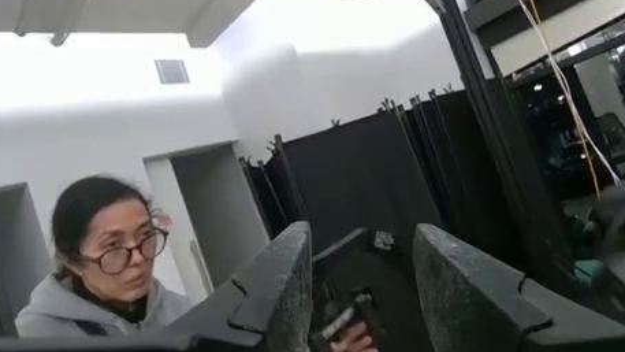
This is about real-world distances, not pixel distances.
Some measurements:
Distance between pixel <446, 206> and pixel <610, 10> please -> Roughly 189 centimeters.
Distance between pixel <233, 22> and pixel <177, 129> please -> Roughly 103 centimeters.
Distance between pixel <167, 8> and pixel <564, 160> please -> Roughly 338 centimeters.
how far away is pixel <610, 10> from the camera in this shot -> Roughly 309 centimeters.
